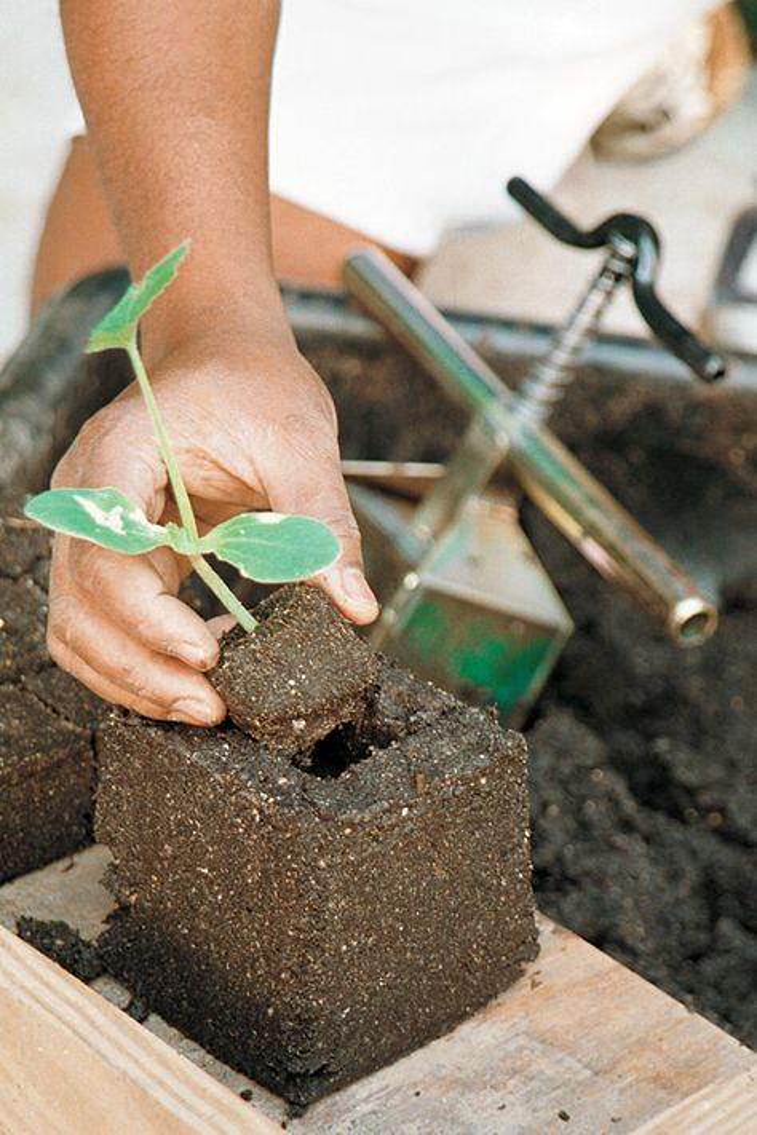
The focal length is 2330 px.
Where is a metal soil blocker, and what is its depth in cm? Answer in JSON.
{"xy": [473, 519], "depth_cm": 103.9}
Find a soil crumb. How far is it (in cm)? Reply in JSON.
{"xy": [63, 945], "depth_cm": 70.8}
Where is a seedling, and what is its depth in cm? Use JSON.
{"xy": [133, 525], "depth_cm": 64.5}
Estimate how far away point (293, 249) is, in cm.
117.3
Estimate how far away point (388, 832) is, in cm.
64.2
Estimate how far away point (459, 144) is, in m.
1.183
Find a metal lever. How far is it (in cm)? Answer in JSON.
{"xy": [529, 454], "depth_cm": 100.2}
